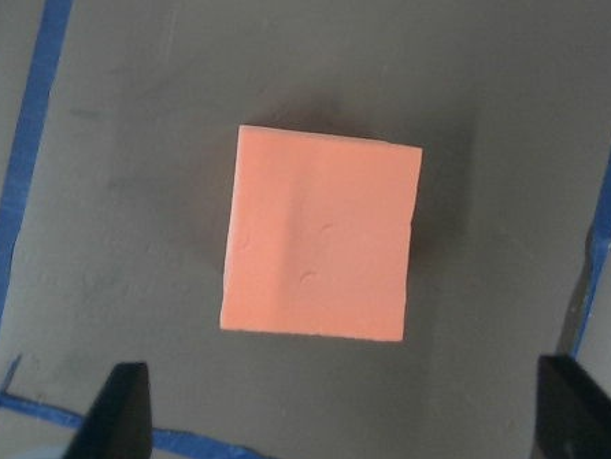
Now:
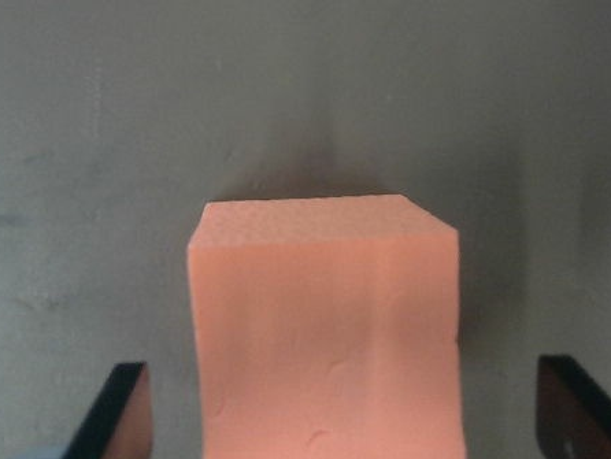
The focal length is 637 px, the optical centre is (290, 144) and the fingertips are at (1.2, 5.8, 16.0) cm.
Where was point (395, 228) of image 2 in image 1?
[379, 144]
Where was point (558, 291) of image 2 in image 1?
[489, 232]
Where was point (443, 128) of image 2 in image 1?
[421, 96]
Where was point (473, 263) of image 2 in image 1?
[429, 201]
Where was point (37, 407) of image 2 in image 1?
[86, 261]
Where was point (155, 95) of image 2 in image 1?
[214, 38]
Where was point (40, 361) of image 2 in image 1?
[95, 225]
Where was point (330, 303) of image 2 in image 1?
[328, 184]
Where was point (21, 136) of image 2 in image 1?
[109, 53]
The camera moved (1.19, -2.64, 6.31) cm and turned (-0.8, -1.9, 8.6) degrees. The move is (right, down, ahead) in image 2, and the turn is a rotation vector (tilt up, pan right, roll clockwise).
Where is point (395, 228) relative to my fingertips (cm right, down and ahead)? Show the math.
In image 1: (379, 144)
Lens distortion: small
Without the rotation = (379, 144) rotated by (0.8, 1.9, -8.6) degrees = (399, 120)
Shift in y = 120 − 228 = -108 px
Pixels from centre = 120 − 144 = -24 px
Depth = (focal length × move down − pixels from centre × move ahead) ÷ shift = (637 × (-2.64) − (-24) × 6.31) ÷ (-108) = (-1681.68 − (-151.44)) ÷ (-108) = -1530.24 ÷ (-108) = 14.2 cm
Right of the camera = (x − centre x) × depth ÷ focal length = (395 − 290) × 14.2 ÷ 637 = 2.3 cm
Down from the camera = (y − centre y) × depth ÷ focal length = (228 − 144) × 14.2 ÷ 637 = 1.9 cm
Offset = (right, down, depth) − fingertips = (2.3, 1.9, 14.2) − (1.2, 5.8, 16.0) = (1.1, -3.9, -1.8) cm
Would closing now pinch that exact spot? no
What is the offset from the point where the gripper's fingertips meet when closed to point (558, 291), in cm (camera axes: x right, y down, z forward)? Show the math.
In image 1: (489, 232)
Lens distortion: small
Without the rotation = (489, 232) rotated by (0.8, 1.9, -8.6) degrees = (522, 191)
Shift in y = 191 − 291 = -100 px
Pixels from centre = 191 − 144 = 47 px
Depth = (focal length × move down − pixels from centre × move ahead) ÷ shift = (637 × (-2.64) − 47 × 6.31) ÷ (-100) = (-1681.68 − 296.57) ÷ (-100) = -1978.25 ÷ (-100) = 19.8 cm
Right of the camera = (x − centre x) × depth ÷ focal length = (558 − 290) × 19.8 ÷ 637 = 8.3 cm
Down from the camera = (y − centre y) × depth ÷ focal length = (291 − 144) × 19.8 ÷ 637 = 4.6 cm
Offset = (right, down, depth) − fingertips = (8.3, 4.6, 19.8) − (1.2, 5.8, 16.0) = (7.1, -1.2, 3.8) cm
Would closing now pinch that exact spot? no
